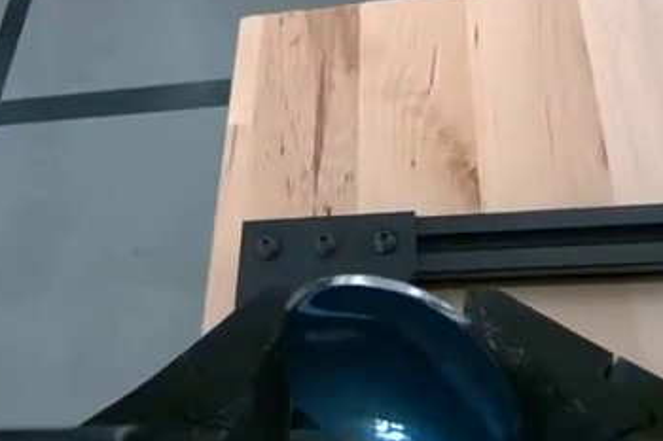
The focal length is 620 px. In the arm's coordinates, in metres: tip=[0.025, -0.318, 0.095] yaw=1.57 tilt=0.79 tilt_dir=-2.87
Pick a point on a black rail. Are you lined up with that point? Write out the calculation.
Black rail: pixel (601, 241)
Where the gripper would land if lowered vertically: (390, 301)
Offset right in the image ≈ 0.054 m
Offset up in the image ≈ 0.040 m
Image right, in the arm's axes = (cos(yaw), sin(yaw)) = (cos(1.57), sin(1.57)) = (0.001, 1.000)
Image up, in the arm's axes = (-sin(yaw), cos(yaw)) = (-1.000, 0.001)
Move = offset right × image right + offset up × image up = 0.054 × (0.001, 1.000) + 0.040 × (-1.000, 0.001) = (-0.040, 0.054) m
Target = tip + move = (0.025, -0.318) + (-0.040, 0.054) = (-0.015, -0.264) m
Length of the move = √((-0.040)² + 0.054²) = 0.067 m
Lined up (within 0.02 m)? 0.067 ≥ 0.02, so no
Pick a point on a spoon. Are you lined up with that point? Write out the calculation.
Spoon: pixel (383, 373)
Where the gripper would land if lowered vertically: (390, 301)
Offset right in the image ≈ 0.001 m
Offset up in the image ≈ -0.014 m
Image right, in the arm's axes = (cos(yaw), sin(yaw)) = (cos(1.57), sin(1.57)) = (0.001, 1.000)
Image up, in the arm's axes = (-sin(yaw), cos(yaw)) = (-1.000, 0.001)
Move = offset right × image right + offset up × image up = 0.001 × (0.001, 1.000) + (-0.014) × (-1.000, 0.001) = (0.014, 0.001) m
Target = tip + move = (0.025, -0.318) + (0.014, 0.001) = (0.039, -0.317) m
Length of the move = √(0.014² + 0.001²) = 0.014 m
Lined up (within 0.02 m)? 0.014 < 0.02, so yes
